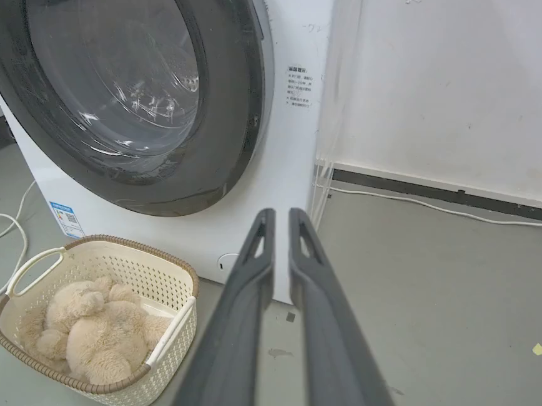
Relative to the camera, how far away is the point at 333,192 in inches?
38.67

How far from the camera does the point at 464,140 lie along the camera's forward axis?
0.827m

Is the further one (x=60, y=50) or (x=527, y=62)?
(x=527, y=62)

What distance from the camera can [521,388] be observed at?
0.530 m

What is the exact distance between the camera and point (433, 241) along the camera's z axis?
2.679ft

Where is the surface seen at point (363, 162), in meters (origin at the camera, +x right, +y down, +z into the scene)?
(0.290, -0.129, 0.960)

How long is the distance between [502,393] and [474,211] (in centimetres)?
53.2

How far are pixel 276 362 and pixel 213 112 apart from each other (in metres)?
0.459

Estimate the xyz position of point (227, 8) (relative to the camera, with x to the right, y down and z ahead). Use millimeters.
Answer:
(-44, -199, 308)

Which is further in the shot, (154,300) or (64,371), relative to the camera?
(154,300)

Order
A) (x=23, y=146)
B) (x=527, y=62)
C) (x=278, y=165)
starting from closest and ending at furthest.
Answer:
1. (x=278, y=165)
2. (x=23, y=146)
3. (x=527, y=62)

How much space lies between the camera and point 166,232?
61.7 centimetres

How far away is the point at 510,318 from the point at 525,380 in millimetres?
132

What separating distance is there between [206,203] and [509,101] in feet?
2.593

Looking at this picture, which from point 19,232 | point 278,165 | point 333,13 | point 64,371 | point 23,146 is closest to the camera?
point 333,13

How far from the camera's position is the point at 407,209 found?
920 millimetres

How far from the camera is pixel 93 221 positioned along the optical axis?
0.684m

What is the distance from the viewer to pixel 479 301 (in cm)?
67.1

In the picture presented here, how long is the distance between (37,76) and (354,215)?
78.1cm

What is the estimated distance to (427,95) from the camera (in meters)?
0.796

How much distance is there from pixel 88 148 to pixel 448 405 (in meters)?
0.754

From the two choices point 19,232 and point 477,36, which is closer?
point 477,36

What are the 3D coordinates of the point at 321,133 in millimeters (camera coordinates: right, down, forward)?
(68, -95, 411)
